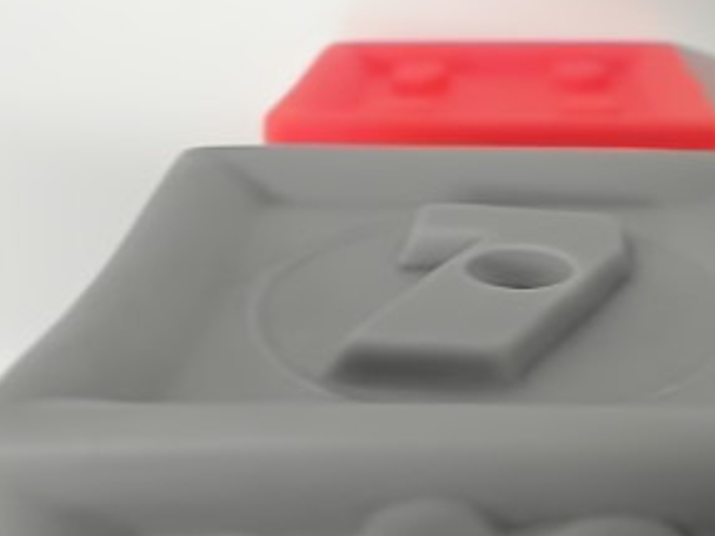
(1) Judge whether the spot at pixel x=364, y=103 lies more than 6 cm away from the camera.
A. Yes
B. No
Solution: A.
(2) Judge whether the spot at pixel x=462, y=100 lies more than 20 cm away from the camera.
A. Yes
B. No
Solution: B.
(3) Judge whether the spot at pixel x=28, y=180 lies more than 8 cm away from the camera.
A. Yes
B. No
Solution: A.
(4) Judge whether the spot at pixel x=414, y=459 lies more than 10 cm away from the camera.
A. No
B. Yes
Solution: A.
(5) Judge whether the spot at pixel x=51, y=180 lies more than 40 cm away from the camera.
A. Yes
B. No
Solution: B.
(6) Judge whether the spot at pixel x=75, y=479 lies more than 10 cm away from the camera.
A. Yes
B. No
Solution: B.
